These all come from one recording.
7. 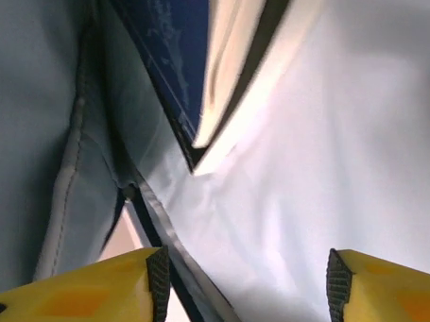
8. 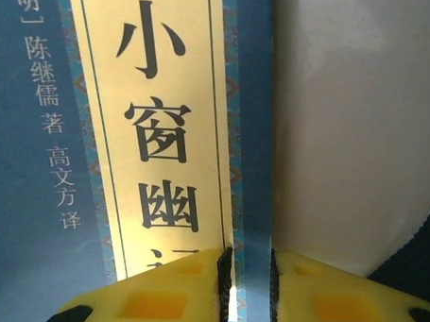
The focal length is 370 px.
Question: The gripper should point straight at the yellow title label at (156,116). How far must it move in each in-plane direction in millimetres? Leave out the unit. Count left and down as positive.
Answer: (+19, -42)

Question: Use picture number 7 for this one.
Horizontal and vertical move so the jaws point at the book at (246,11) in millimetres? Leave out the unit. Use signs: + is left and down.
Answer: (+1, -51)

